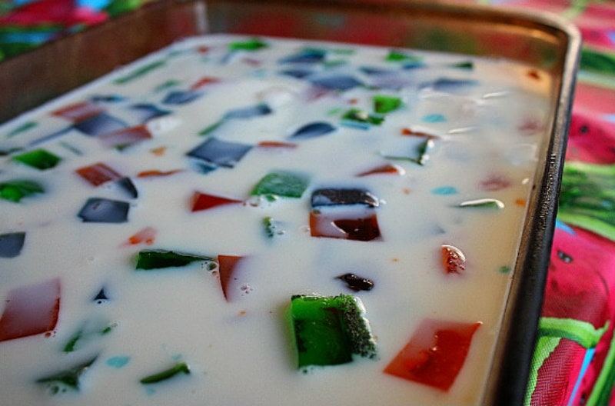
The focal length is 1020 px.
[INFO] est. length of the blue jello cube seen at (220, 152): 18mm
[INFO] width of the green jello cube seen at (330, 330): 16mm
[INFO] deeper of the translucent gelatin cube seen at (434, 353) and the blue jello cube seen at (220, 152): the blue jello cube
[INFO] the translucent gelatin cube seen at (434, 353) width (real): 14mm
